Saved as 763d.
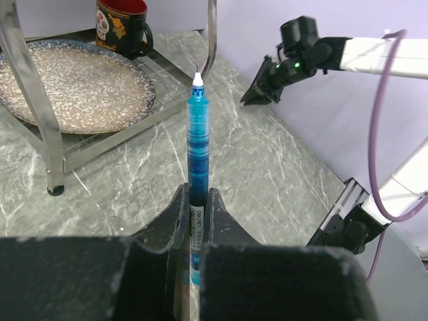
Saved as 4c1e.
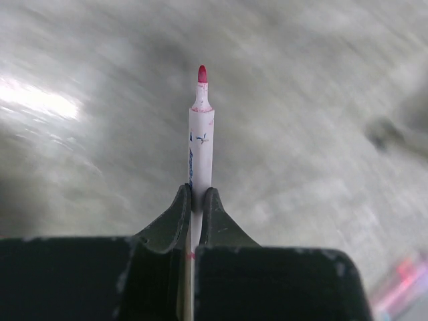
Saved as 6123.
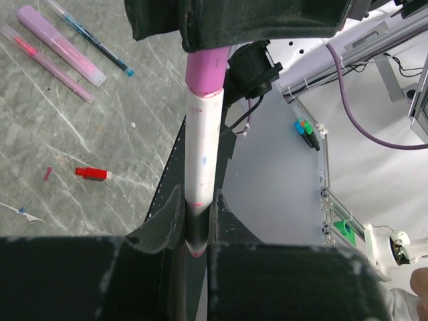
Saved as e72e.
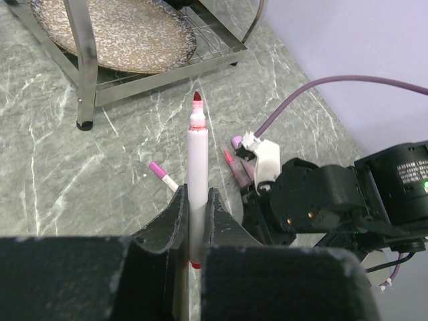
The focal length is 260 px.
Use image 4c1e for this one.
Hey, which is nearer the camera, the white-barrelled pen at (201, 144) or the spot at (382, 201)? white-barrelled pen at (201, 144)
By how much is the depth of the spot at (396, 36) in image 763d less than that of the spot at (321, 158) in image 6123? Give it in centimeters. 46.3
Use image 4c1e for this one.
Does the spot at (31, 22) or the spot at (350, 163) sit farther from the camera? spot at (350, 163)
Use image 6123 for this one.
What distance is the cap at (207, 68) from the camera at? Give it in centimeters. 7.4
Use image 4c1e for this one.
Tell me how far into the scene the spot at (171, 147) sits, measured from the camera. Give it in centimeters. 18.0
